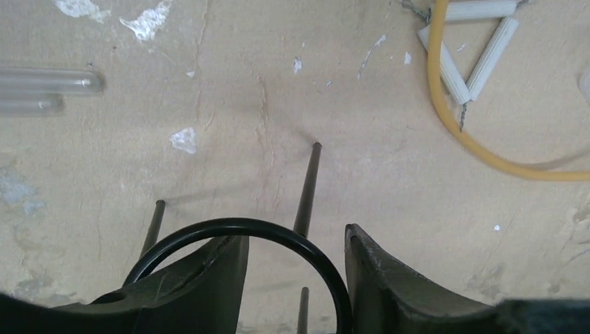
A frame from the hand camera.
| the point at [422, 242] distance to camera | 0.276 meters |
| the point at [36, 40] camera depth | 0.197 meters |
| viewer distance to the point at [381, 175] | 0.250 meters |
| more distant of the point at [193, 75] / the point at [443, 238] | The point at [443, 238] |
| the point at [162, 296] vs the point at [337, 167] nearer | The point at [162, 296] |
